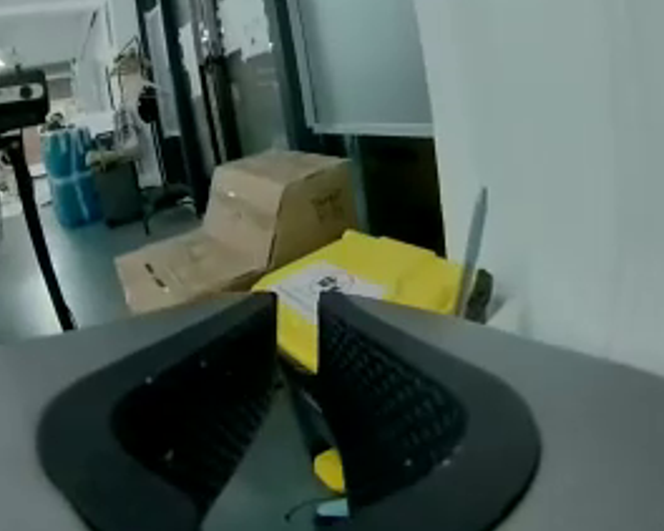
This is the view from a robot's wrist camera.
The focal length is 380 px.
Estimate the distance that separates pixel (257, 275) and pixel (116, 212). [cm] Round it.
258 cm
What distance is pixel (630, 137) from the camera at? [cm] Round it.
48 cm
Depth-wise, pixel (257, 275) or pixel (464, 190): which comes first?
pixel (464, 190)
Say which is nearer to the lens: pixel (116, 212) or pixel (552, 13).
pixel (552, 13)
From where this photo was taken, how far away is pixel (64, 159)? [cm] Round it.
287 cm
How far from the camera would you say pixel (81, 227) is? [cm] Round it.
307 cm
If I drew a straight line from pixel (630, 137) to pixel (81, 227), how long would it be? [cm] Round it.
373 cm
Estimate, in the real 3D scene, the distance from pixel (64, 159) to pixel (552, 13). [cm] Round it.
369 cm
